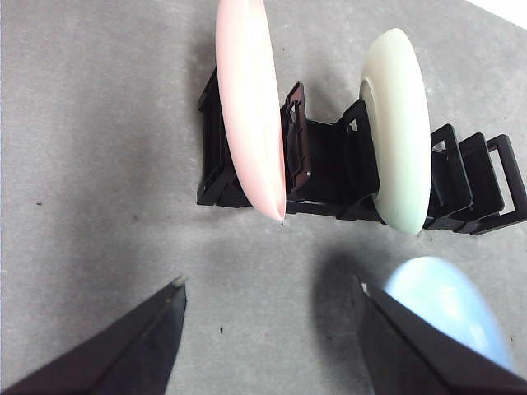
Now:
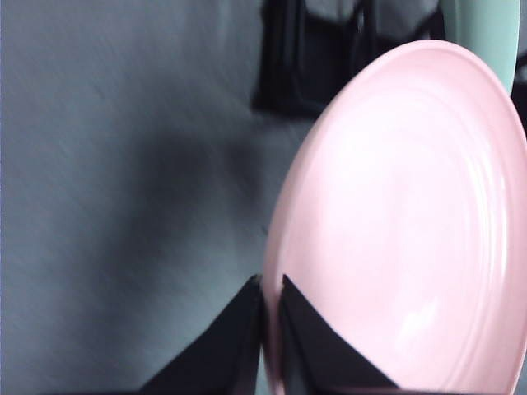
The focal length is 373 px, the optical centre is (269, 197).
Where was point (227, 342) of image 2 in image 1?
on the gripper
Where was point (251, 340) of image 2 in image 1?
on the gripper
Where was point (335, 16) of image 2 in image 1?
hidden
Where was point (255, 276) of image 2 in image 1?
on the gripper
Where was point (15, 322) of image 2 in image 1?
out of view
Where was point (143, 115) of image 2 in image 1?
[90, 226]
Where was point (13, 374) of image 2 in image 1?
out of view
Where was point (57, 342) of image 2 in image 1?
out of view
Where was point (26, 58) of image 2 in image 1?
out of view
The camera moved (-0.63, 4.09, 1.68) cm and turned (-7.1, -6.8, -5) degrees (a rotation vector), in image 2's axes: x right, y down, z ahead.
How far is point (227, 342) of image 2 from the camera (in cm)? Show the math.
In image 1: it moves with the camera, so can't triangulate
Depth ≈ 8.3 cm
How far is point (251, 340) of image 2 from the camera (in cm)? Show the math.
In image 1: it moves with the camera, so can't triangulate
Depth ≈ 9.4 cm
